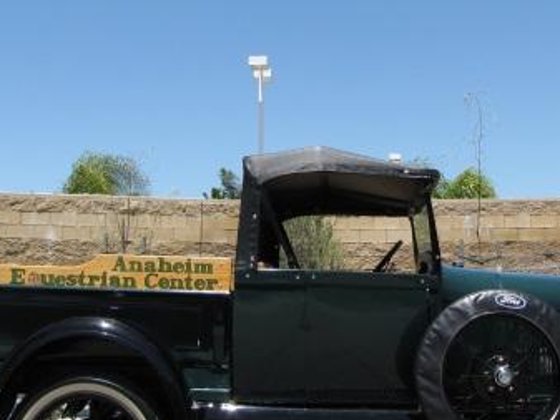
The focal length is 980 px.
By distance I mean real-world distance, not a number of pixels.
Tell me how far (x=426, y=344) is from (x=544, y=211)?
12132 mm

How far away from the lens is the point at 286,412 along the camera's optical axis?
207 inches

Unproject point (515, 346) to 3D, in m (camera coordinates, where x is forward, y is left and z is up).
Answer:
(5.22, -1.26, -0.73)

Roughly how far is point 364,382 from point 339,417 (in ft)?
0.75

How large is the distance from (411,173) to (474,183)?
28.7m

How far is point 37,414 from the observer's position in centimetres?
523

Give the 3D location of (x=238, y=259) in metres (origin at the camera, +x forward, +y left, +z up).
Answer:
(5.28, 0.22, -0.27)

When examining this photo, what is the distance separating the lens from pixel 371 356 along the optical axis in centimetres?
525

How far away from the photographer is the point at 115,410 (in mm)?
5352

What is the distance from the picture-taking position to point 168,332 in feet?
17.7

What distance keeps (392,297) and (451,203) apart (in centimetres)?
1174

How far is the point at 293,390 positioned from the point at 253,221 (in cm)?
94

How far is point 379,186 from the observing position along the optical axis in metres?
5.82

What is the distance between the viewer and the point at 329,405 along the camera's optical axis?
5275 millimetres

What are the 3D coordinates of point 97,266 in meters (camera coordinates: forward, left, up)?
(5.47, 1.00, -0.31)

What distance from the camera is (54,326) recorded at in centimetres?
525

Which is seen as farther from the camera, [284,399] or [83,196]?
[83,196]

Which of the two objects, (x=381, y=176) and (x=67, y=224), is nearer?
(x=381, y=176)

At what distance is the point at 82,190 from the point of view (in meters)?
34.9

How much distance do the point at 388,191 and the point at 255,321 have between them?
123cm

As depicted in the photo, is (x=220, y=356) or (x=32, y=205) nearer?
(x=220, y=356)
